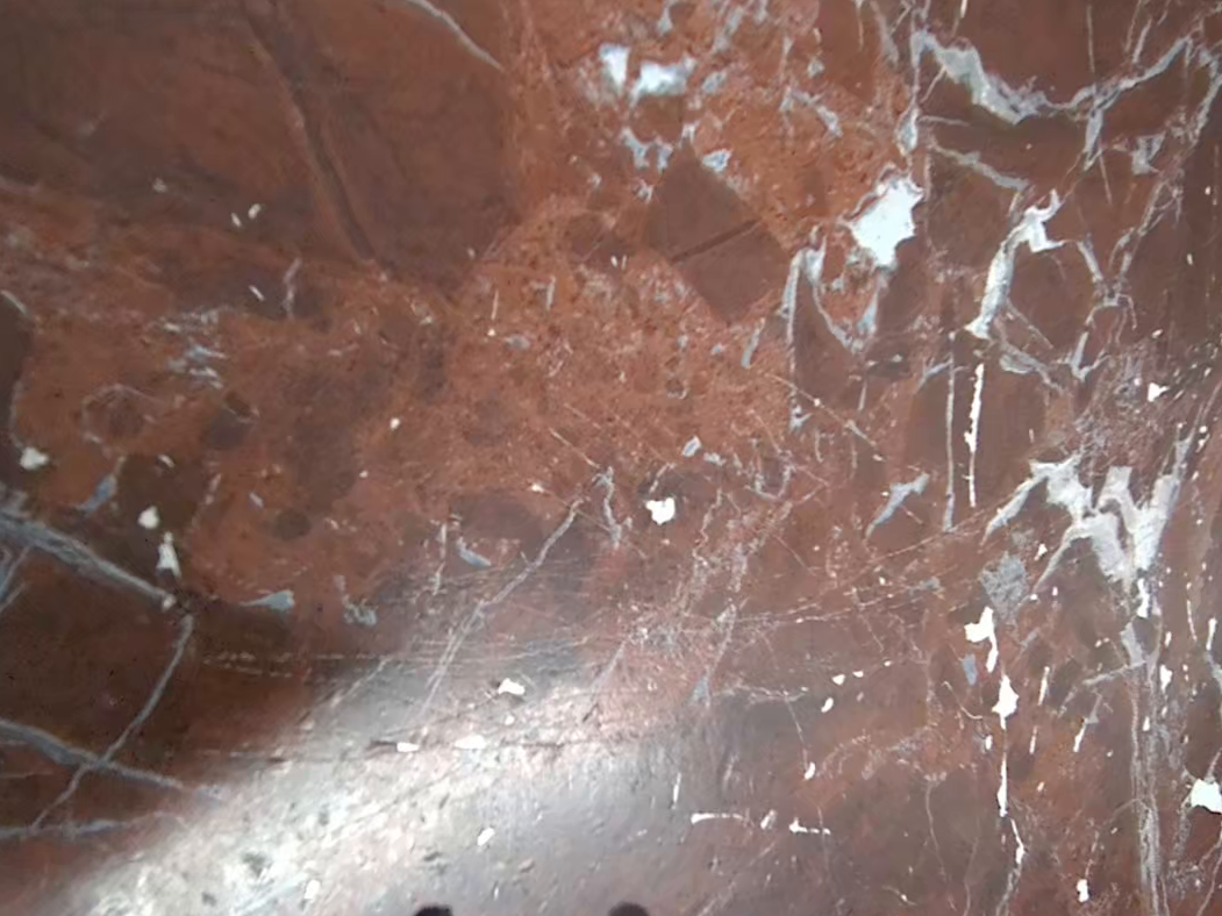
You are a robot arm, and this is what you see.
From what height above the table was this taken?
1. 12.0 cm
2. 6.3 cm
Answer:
1
